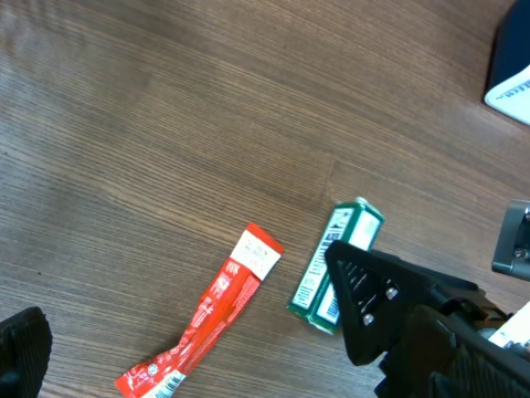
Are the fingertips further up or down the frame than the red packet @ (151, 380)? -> up
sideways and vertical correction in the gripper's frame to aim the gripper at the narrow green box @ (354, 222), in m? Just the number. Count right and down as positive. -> [0.094, 0.060]
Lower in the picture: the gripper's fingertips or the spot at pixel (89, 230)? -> the gripper's fingertips
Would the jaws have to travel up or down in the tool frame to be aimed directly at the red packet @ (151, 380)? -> down
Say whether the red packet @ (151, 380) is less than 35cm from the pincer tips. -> yes
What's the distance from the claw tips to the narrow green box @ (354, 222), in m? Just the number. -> 0.196
